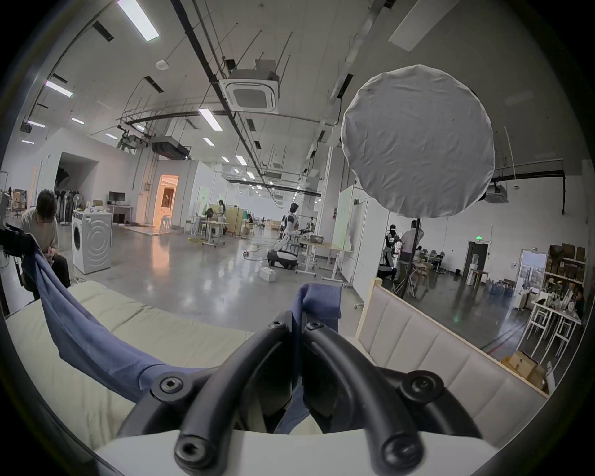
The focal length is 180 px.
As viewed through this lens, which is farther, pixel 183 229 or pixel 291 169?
pixel 291 169

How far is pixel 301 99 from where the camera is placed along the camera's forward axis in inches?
169.70

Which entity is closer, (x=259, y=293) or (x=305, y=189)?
(x=259, y=293)

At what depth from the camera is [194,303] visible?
1.78 meters

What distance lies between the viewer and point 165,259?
2.97m

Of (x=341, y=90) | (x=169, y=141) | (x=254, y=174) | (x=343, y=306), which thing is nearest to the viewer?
(x=343, y=306)

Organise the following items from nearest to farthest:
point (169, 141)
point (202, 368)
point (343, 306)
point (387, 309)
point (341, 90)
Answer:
1. point (202, 368)
2. point (387, 309)
3. point (343, 306)
4. point (341, 90)
5. point (169, 141)

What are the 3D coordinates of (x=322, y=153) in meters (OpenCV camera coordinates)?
(1.003, -3.377, 6.455)

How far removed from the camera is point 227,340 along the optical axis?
0.74 m

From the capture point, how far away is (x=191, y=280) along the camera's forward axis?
239.1 cm

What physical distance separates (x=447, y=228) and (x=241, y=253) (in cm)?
801.9

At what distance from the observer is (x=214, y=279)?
2.69m

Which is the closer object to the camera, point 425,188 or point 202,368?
point 202,368

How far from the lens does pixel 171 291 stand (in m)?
1.87

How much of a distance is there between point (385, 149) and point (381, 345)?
3.190 ft

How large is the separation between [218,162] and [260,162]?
1858 millimetres

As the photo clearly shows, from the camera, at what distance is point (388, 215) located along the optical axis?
2289 millimetres

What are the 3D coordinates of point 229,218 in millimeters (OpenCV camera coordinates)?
(-2642, -753, 6481)

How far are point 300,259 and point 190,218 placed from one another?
4.48 m

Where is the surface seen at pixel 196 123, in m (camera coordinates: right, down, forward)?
(-3.998, -4.551, 5.276)

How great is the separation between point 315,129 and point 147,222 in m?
7.53

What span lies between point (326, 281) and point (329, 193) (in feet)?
10.72

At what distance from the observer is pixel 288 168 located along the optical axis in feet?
24.17
